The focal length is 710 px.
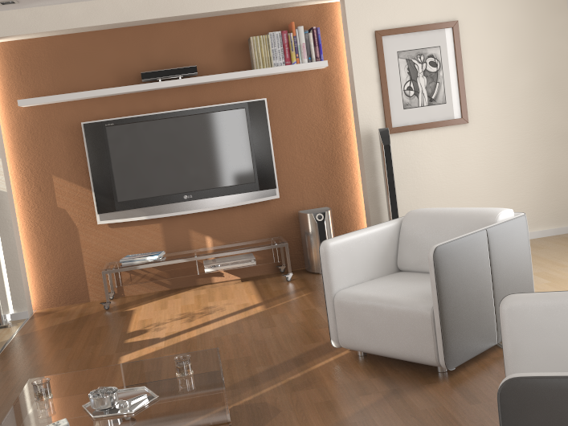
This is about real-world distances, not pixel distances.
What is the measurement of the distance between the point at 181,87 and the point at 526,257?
341 centimetres

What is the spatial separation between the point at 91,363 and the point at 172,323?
83cm

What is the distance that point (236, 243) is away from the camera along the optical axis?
6.20m

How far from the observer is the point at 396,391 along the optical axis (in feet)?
11.2

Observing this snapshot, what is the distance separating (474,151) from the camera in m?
6.31

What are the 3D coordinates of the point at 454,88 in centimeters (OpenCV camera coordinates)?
(148, -109, 622)

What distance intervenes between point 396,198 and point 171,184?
192cm

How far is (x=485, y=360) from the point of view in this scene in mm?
3656

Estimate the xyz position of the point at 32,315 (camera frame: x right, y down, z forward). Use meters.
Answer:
(-2.13, 0.87, 5.99)

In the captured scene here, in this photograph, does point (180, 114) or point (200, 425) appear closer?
point (200, 425)

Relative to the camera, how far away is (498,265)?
372 cm

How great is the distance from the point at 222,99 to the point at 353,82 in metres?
1.14

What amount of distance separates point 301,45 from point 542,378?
4.76m

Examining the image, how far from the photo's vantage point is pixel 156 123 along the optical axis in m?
6.06

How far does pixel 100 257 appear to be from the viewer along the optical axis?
6.20 meters

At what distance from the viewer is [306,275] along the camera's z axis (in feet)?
20.2

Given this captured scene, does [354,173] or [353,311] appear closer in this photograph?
[353,311]

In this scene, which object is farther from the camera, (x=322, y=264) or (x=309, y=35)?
(x=309, y=35)

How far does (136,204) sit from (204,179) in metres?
0.62

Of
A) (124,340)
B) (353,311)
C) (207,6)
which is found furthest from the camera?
(207,6)

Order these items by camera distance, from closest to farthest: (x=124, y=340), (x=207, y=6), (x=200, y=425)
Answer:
(x=200, y=425)
(x=124, y=340)
(x=207, y=6)

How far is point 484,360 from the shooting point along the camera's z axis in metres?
3.66

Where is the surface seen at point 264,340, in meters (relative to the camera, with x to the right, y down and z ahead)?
(-0.12, 0.80, 4.47)
